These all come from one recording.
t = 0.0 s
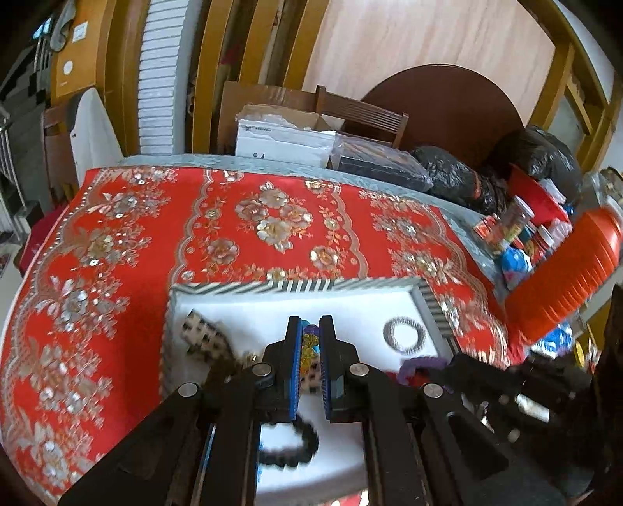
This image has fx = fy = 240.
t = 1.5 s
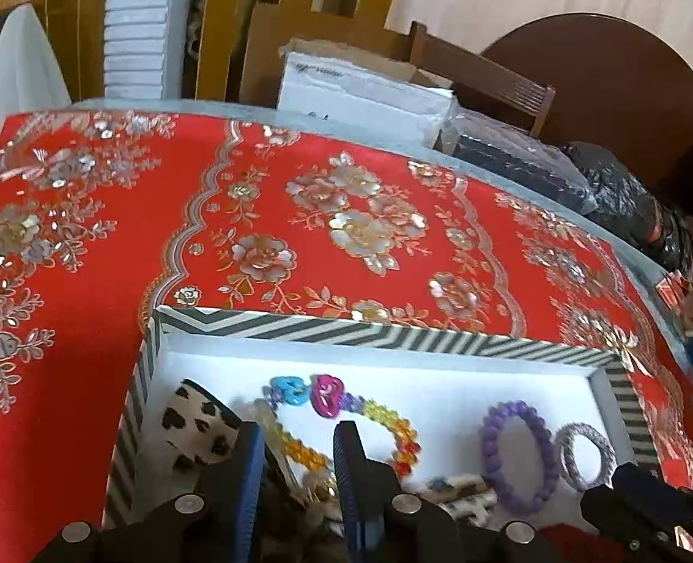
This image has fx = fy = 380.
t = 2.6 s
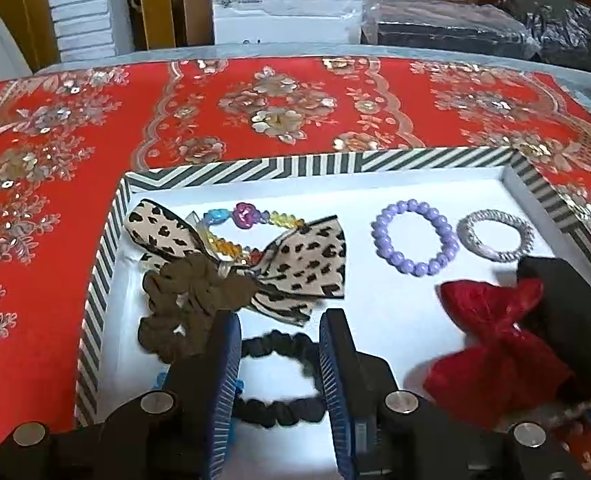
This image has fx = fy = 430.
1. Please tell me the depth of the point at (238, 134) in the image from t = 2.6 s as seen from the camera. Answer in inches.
16.0 in.
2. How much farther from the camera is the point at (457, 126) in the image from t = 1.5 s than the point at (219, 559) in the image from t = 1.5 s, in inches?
19.1 in.
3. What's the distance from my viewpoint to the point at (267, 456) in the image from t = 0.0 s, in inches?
6.1 in.
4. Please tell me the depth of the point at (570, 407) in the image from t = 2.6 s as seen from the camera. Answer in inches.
7.0 in.
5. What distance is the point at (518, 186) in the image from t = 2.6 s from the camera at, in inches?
13.0 in.
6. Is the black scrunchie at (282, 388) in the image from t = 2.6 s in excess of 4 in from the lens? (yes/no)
Yes.
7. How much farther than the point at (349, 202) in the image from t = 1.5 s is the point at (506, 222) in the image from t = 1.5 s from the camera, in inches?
3.2 in.
